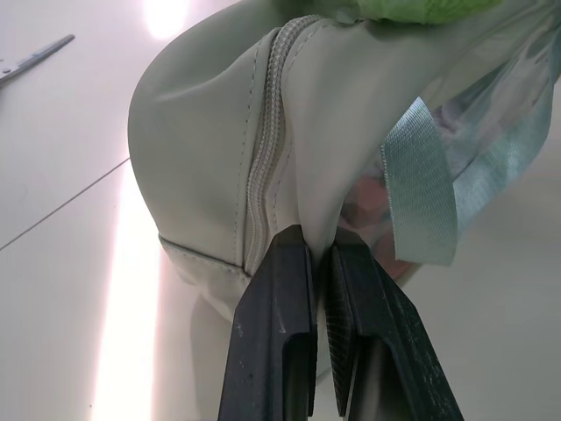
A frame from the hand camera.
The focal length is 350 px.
Prompt: What depth would a depth sensor at the camera report for the spot at (131, 399)?
Response: ~17.8 centimeters

Prompt: The spot at (139, 330) is how far from the camera?
Response: ~20.1 centimeters

Prompt: Not the pixel distance, the real one: how far is the spot at (206, 57) from the spot at (153, 403)?
Response: ~16.9 centimeters

Prompt: Less than 20 centimeters between the lens and the spot at (206, 57)? (yes/no)
Response: yes

Prompt: Need to know if the spot at (153, 403) is further from the camera than the spot at (89, 203). (yes/no)
Response: no

